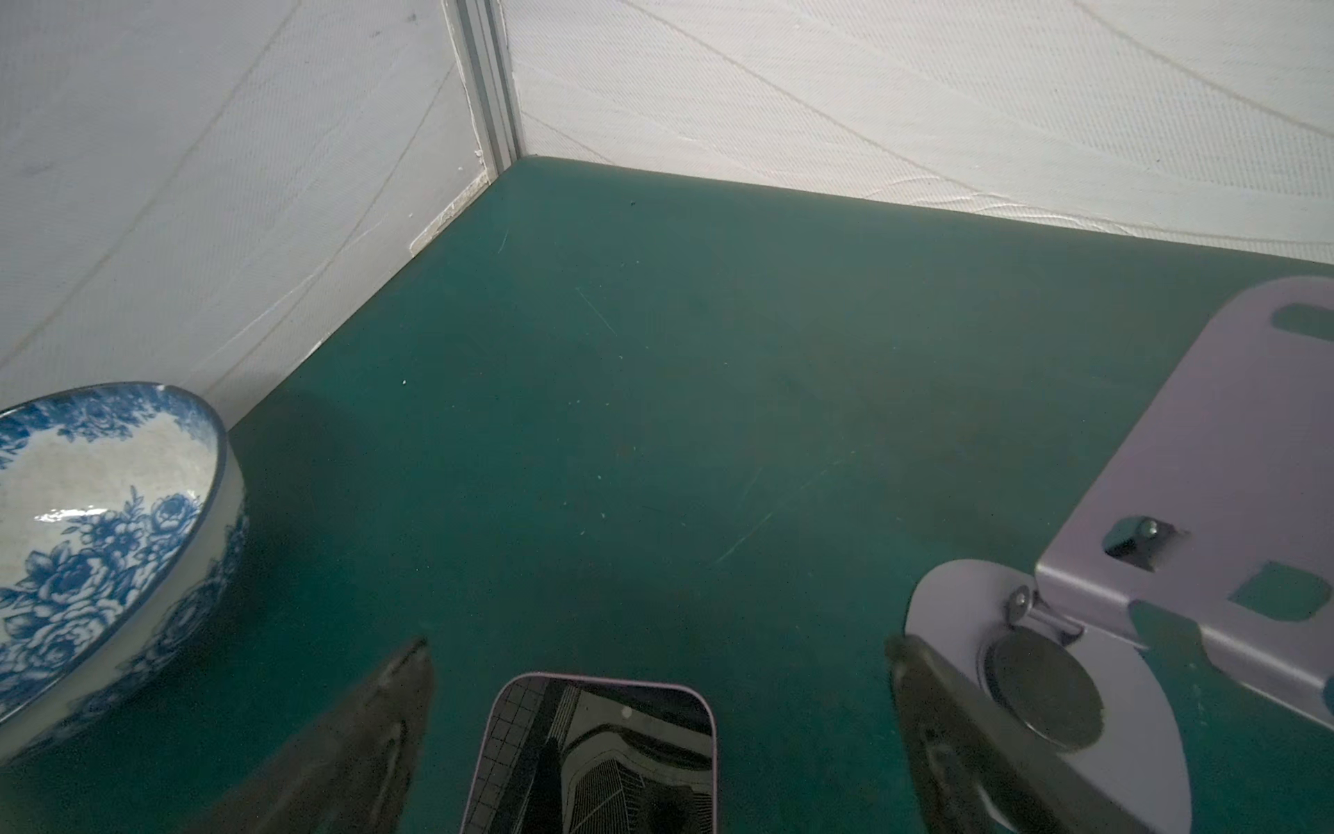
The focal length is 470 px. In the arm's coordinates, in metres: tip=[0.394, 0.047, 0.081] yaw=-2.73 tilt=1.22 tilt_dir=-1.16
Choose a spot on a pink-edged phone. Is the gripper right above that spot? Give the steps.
Pink-edged phone: at (599, 752)
Where the gripper would land: (660, 737)
Error right in the image: about -0.019 m
Error up in the image: about -0.004 m
Image right, in the arm's axes = (cos(yaw), sin(yaw)) = (cos(-2.73), sin(-2.73)) = (-0.916, -0.400)
Image up, in the arm's axes = (-sin(yaw), cos(yaw)) = (0.400, -0.916)
Move = error right * image right + error up * image up = -0.019 * (-0.916, -0.400) + (-0.004) * (0.400, -0.916) = (0.016, 0.011) m
Goal = tip + move = (0.394, 0.047) + (0.016, 0.011) = (0.410, 0.058) m
Distance to move = sqrt(0.016^2 + 0.011^2) = 0.019 m
Lined up (within 0.02 m)? 0.019 < 0.02, so yes
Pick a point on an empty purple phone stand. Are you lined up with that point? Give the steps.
Empty purple phone stand: at (1189, 505)
Where the gripper would land: (660, 737)
Error right in the image: about 0.124 m
Error up in the image: about 0.029 m
Image right, in the arm's axes = (cos(yaw), sin(yaw)) = (cos(-2.73), sin(-2.73)) = (-0.916, -0.400)
Image up, in the arm's axes = (-sin(yaw), cos(yaw)) = (0.400, -0.916)
Move = error right * image right + error up * image up = 0.124 * (-0.916, -0.400) + 0.029 * (0.400, -0.916) = (-0.102, -0.076) m
Goal = tip + move = (0.394, 0.047) + (-0.102, -0.076) = (0.292, -0.029) m
Distance to move = sqrt((-0.102)^2 + (-0.076)^2) = 0.127 m
Lined up (within 0.02 m)? 0.127 >= 0.02, so no
